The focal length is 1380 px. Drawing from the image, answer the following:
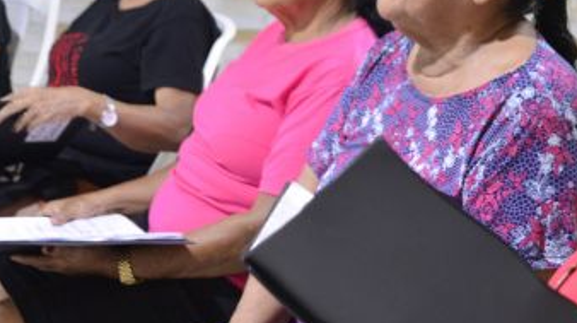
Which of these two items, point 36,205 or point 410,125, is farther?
point 36,205

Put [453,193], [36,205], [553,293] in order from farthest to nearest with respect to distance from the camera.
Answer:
[36,205] → [453,193] → [553,293]

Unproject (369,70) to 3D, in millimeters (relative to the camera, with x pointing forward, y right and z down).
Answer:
(2154, 126, -141)

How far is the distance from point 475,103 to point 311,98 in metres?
0.50

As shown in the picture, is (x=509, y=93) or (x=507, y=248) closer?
(x=507, y=248)

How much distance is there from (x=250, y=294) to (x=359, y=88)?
14.2 inches

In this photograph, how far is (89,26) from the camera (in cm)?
309

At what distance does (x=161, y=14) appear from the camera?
294 cm

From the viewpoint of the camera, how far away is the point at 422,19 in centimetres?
200

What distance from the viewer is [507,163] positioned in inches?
70.5

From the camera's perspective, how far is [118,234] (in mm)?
2217

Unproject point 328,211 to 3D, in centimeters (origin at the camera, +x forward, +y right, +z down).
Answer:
(121, 4, 4)

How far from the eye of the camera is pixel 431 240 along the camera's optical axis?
114cm

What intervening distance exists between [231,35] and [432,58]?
3.30ft

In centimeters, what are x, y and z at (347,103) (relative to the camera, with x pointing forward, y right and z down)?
(212, 9, -9)

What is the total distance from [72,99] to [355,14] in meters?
0.65

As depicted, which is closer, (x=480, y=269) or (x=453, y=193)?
(x=480, y=269)

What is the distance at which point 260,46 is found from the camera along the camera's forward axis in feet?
8.36

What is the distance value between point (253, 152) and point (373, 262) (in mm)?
1227

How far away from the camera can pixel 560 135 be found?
180 centimetres

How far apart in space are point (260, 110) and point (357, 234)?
1221 mm

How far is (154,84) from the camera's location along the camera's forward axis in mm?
2862

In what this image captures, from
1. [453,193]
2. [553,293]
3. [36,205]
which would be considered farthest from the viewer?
[36,205]
